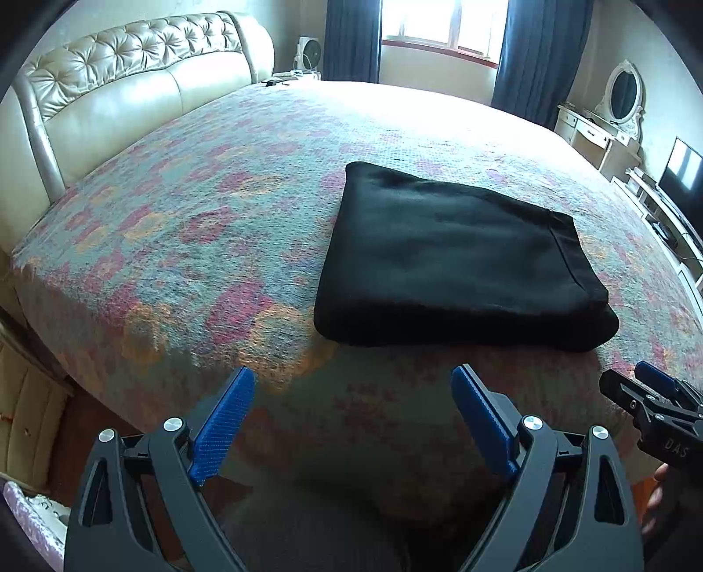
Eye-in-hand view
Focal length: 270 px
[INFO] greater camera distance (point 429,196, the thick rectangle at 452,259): point 429,196
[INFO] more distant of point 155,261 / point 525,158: point 525,158
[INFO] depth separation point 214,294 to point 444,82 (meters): 1.963
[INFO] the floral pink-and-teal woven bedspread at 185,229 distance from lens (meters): 0.290
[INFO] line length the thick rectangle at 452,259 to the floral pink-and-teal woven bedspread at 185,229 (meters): 0.309
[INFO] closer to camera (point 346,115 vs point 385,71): point 346,115
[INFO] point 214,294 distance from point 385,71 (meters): 3.245
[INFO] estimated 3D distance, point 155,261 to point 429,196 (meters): 0.315
